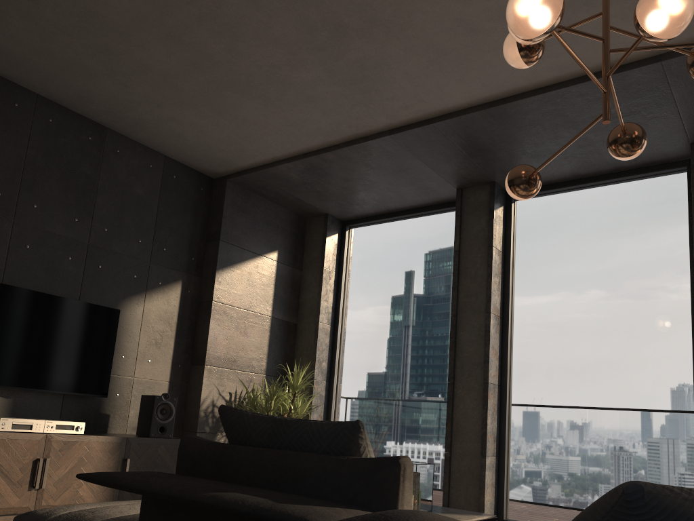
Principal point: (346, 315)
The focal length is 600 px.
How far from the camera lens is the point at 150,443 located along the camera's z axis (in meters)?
4.59

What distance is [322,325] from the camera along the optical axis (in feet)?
20.8

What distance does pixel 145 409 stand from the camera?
4.79 m

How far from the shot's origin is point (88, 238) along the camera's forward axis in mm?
4826

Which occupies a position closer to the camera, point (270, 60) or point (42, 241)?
point (270, 60)

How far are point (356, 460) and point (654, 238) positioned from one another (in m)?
4.25

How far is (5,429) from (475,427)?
3.49m

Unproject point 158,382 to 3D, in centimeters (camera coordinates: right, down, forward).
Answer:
(-166, 59, 529)

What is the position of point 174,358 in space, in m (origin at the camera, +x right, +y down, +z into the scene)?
(-1.57, 0.39, 5.44)

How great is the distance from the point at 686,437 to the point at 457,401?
174 centimetres

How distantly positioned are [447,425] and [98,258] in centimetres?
324

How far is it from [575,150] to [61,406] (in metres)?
4.44

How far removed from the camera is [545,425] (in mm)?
4979

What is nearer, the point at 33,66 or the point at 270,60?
the point at 270,60

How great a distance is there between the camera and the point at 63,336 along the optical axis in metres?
4.53

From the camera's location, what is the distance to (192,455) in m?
1.69

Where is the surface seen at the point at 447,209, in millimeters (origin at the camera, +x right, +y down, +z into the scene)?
(999, -1052, 5938)

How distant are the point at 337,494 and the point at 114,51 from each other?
12.1ft

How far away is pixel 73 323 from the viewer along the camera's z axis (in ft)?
15.1

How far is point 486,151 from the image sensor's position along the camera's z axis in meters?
4.82

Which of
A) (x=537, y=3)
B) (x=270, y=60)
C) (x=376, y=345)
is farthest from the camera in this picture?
(x=376, y=345)

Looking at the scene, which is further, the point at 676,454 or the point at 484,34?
the point at 676,454

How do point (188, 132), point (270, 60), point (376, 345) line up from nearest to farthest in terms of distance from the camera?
point (270, 60)
point (188, 132)
point (376, 345)
